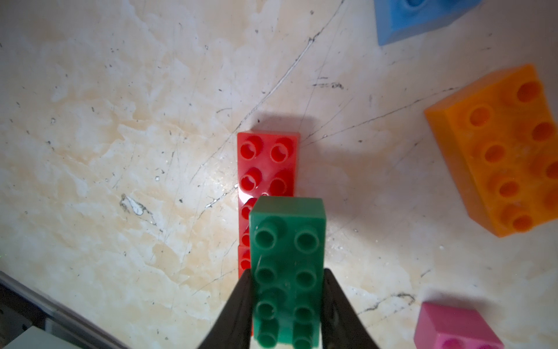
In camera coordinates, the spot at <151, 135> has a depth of 13.7 cm.
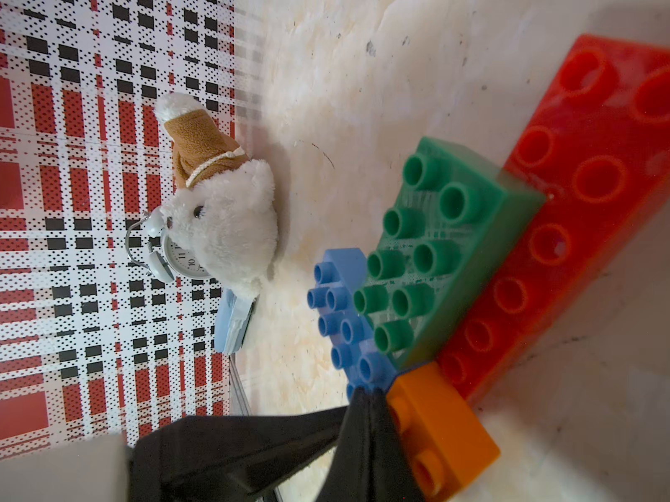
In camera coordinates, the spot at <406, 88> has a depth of 13.8 cm.
